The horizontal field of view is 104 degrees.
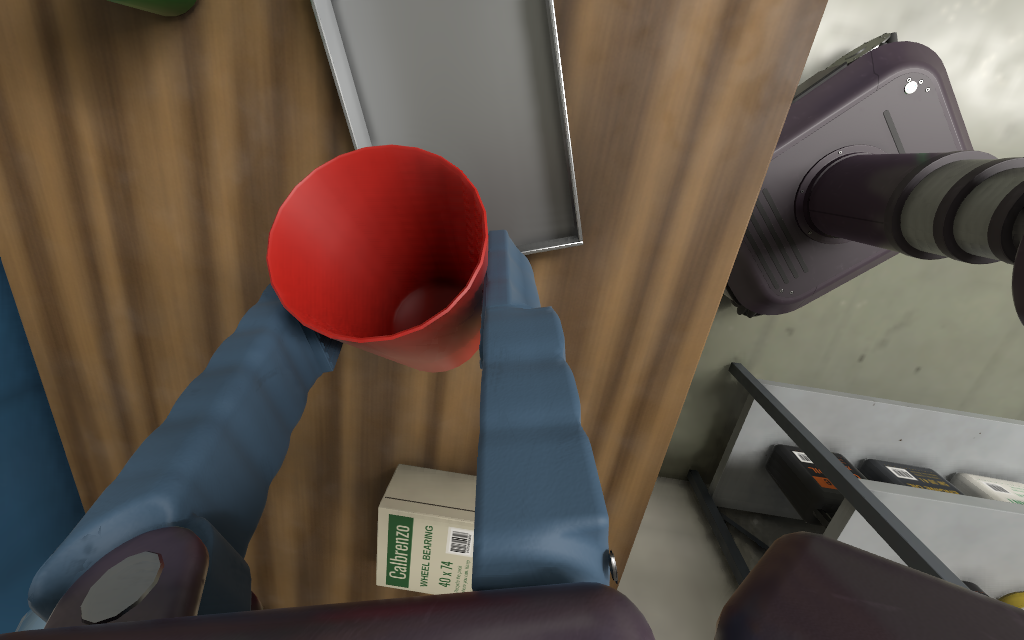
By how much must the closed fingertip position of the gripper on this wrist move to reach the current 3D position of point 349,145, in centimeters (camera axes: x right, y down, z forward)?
(-10.7, -10.1, 10.0)

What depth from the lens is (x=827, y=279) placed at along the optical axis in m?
0.898

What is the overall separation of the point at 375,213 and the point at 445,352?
6.7 cm

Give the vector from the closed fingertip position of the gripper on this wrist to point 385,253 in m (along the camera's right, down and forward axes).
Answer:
(-0.051, -0.007, 0.004)

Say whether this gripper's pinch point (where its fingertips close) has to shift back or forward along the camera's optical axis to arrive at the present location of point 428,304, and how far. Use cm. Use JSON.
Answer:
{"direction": "forward", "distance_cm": 3.9}

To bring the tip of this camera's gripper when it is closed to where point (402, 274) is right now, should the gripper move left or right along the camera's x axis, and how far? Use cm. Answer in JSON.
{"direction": "left", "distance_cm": 4.8}

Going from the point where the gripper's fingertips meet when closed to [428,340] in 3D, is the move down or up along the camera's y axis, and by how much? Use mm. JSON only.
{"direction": "down", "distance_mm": 33}

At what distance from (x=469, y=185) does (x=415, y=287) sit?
10.7 cm

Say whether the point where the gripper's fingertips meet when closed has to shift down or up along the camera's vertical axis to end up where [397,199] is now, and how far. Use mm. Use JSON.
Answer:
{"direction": "up", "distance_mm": 25}

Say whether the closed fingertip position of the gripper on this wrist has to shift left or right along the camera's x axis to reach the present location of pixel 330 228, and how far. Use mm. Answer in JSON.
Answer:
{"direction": "left", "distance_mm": 62}

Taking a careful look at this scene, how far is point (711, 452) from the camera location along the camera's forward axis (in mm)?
1322

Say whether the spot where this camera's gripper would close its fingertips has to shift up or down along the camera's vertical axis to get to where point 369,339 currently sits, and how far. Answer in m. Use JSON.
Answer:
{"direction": "down", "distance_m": 0.031}

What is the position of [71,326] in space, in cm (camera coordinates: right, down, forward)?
(-39.7, 0.6, 36.2)

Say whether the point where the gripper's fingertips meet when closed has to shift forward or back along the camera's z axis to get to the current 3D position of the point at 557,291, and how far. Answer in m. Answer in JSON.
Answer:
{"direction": "forward", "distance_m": 0.131}

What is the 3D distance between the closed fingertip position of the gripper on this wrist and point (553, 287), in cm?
13.7

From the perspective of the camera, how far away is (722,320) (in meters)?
1.156

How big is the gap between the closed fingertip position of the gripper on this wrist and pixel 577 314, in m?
0.153

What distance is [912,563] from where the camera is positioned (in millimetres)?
616

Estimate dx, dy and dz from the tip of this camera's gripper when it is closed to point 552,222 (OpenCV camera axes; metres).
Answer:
(0.041, -0.047, 0.107)

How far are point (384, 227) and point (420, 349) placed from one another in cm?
6.8
